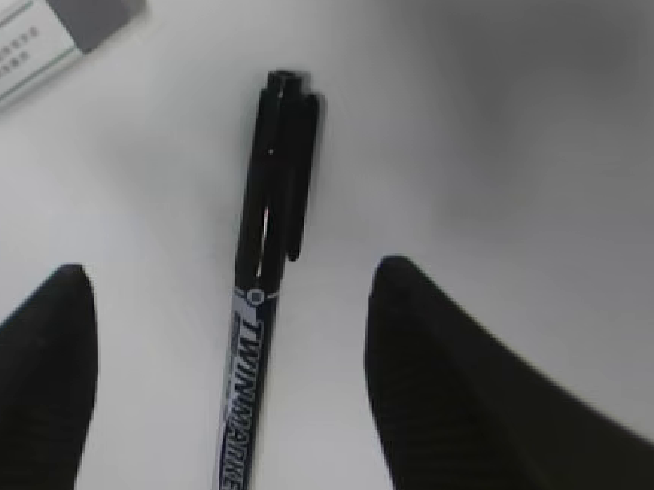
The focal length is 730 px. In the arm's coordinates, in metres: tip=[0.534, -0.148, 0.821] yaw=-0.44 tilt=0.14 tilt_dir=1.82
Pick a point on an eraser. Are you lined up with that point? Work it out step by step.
Eraser: pixel (55, 26)
Where the gripper would land: (248, 221)
Gap right in the picture ≈ -0.040 m
Gap up in the picture ≈ 0.042 m
Picture right, in the arm's axes = (cos(yaw), sin(yaw)) = (cos(-0.44), sin(-0.44)) = (0.905, -0.426)
Picture up, in the arm's axes = (-sin(yaw), cos(yaw)) = (0.426, 0.905)
Move = gap right × picture right + gap up × picture up = -0.040 × (0.905, -0.426) + 0.042 × (0.426, 0.905) = (-0.018, 0.055) m
Goal = tip + move = (0.534, -0.148) + (-0.018, 0.055) = (0.516, -0.093) m
Length of the move = √((-0.018)² + 0.055²) = 0.058 m
Lined up (within 0.02 m)? 0.058 ≥ 0.02, so no
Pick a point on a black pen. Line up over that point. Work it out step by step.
Black pen: pixel (285, 137)
Where the gripper would land: (248, 221)
Gap right in the picture ≈ 0.008 m
Gap up in the picture ≈ 0.019 m
Picture right, in the arm's axes = (cos(yaw), sin(yaw)) = (cos(-0.44), sin(-0.44)) = (0.905, -0.426)
Picture up, in the arm's axes = (-sin(yaw), cos(yaw)) = (0.426, 0.905)
Move = gap right × picture right + gap up × picture up = 0.008 × (0.905, -0.426) + 0.019 × (0.426, 0.905) = (0.015, 0.014) m
Goal = tip + move = (0.534, -0.148) + (0.015, 0.014) = (0.549, -0.134) m
Length of the move = √(0.015² + 0.014²) = 0.021 m
Lined up to begin with (within 0.02 m)? 0.021 ≥ 0.02, so no
